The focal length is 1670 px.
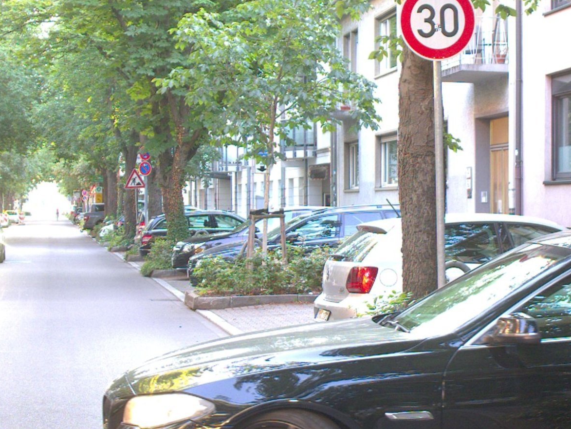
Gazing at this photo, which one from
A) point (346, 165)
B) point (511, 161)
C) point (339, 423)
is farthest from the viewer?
point (346, 165)

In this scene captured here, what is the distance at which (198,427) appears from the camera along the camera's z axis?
7100mm

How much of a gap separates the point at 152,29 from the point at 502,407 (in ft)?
97.7

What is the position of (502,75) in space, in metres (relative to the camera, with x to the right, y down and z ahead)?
(4.32, -2.75, 33.45)

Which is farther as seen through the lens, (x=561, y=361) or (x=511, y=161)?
(x=511, y=161)

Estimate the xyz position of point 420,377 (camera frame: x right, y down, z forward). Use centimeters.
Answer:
(58, 70, 720)

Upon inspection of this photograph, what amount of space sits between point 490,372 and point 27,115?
235 feet

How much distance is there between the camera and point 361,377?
721 centimetres

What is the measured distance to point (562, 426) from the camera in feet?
23.7

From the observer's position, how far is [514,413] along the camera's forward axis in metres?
7.11

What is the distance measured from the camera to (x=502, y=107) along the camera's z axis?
3455cm

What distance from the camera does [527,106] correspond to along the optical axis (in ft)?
106

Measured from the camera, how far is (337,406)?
23.4 ft

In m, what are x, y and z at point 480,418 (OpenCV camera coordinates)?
(0.83, 0.86, 7.08)

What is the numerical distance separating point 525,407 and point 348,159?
4553cm

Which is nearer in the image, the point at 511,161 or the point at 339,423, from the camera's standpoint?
the point at 339,423

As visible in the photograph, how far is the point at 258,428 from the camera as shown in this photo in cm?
714

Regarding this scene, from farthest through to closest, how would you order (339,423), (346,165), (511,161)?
(346,165) > (511,161) > (339,423)

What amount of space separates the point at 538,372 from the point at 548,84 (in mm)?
24020

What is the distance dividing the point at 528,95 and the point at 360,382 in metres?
25.5

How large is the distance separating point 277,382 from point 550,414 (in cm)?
118

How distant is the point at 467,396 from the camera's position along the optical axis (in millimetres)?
7198

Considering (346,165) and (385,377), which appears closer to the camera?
(385,377)
